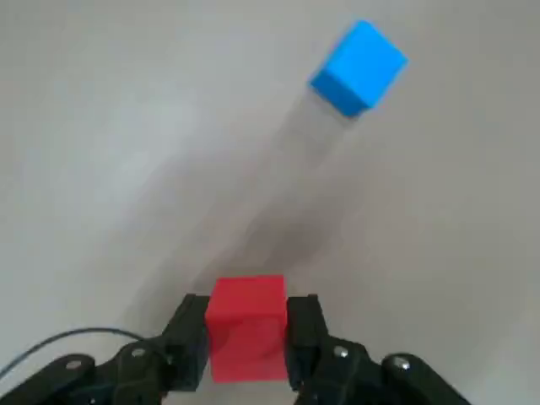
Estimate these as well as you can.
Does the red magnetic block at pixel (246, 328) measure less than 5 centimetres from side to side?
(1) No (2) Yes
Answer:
(2) Yes
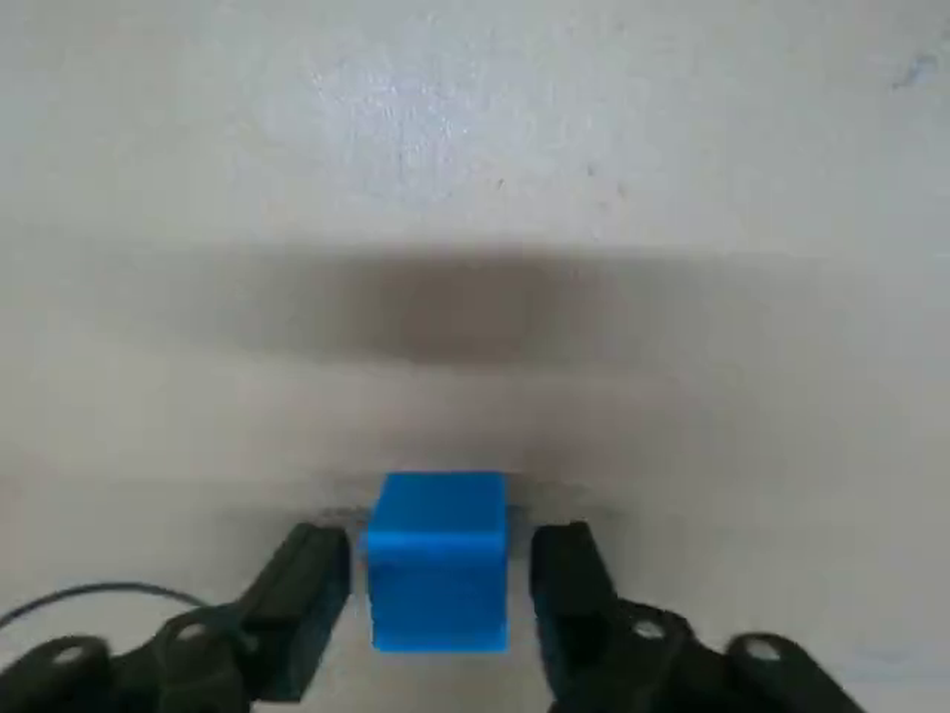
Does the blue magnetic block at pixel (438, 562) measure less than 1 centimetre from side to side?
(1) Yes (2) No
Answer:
(2) No
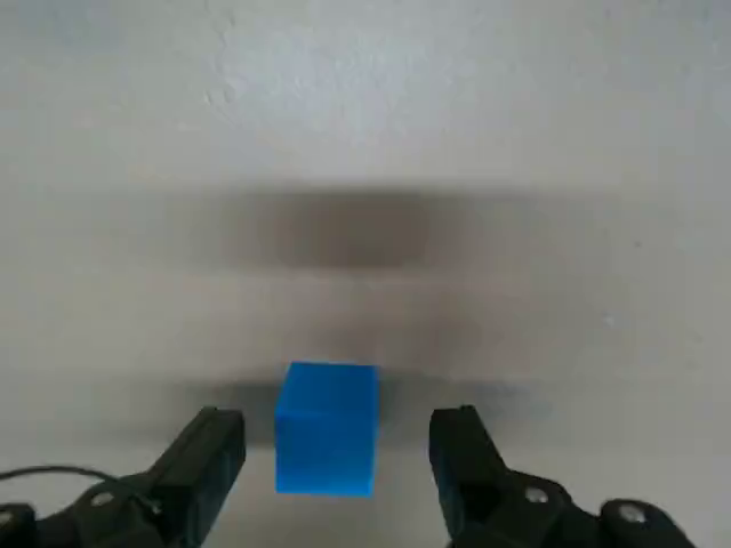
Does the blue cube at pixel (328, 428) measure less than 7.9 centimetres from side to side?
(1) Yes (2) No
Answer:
(1) Yes
